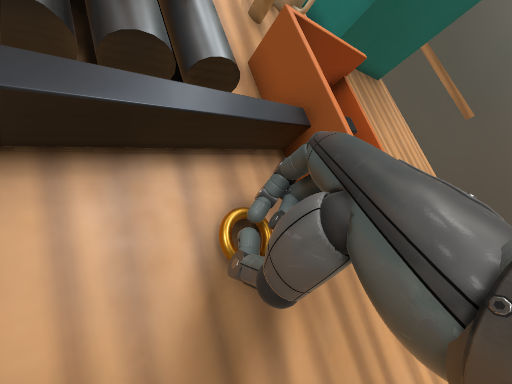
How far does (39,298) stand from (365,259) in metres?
0.17

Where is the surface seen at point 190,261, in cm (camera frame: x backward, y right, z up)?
(-17.5, -5.3, -5.6)

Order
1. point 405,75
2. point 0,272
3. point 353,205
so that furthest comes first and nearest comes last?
point 405,75 → point 0,272 → point 353,205

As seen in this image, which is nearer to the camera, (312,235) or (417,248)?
(417,248)

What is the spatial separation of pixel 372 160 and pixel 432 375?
39.0 centimetres

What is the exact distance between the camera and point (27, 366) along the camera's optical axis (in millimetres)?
111

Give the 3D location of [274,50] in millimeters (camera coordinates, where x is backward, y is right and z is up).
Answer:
(-288, 25, 188)

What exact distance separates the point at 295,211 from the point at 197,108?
120mm

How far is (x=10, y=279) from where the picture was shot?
0.12m

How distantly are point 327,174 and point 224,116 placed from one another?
0.378 ft

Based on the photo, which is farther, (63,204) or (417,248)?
(63,204)

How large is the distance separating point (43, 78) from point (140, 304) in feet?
0.47

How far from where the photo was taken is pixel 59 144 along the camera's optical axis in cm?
15.1

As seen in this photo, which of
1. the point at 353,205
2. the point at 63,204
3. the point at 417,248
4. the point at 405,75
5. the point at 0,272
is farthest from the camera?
the point at 405,75

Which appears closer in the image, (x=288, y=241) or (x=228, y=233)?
(x=288, y=241)

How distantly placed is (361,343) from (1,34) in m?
0.40

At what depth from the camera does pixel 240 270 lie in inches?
5.76

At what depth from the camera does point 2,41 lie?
139 millimetres

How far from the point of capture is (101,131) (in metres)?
0.15

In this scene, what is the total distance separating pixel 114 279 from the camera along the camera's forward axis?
14.4cm

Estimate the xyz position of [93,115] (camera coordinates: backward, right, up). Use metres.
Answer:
(-0.137, -0.103, 0.048)

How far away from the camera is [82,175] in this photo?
15.6 cm

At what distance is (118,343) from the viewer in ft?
0.44
